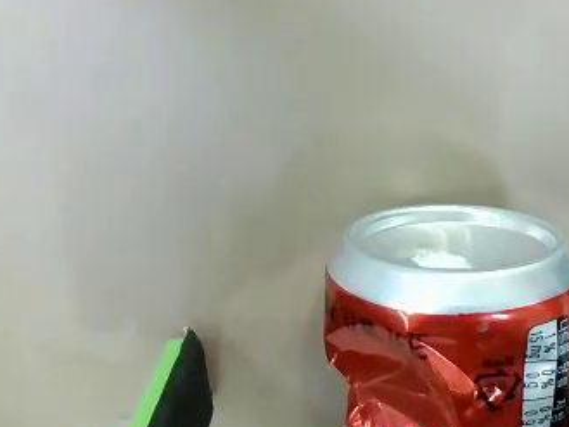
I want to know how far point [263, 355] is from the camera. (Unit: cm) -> Looks like 15.3 cm.
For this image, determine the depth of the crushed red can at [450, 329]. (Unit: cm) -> Looks like 10.3 cm.
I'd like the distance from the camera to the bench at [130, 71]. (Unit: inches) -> Somewhere near 5.3 in.
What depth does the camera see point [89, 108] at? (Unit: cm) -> About 13.5 cm.
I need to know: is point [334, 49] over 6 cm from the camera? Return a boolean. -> true
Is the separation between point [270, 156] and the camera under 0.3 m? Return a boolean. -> true
